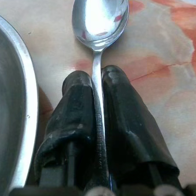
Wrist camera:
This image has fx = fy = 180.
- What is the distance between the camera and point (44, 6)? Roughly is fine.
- Its depth is about 16 cm.
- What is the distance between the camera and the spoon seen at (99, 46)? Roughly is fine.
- Its depth is about 13 cm.
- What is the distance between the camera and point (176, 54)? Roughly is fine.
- Its depth is about 13 cm.
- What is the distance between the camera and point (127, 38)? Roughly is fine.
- Its depth is about 13 cm.
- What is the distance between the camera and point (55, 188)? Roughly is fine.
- Its depth is about 5 cm.
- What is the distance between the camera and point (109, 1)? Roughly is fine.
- Its depth is about 13 cm.
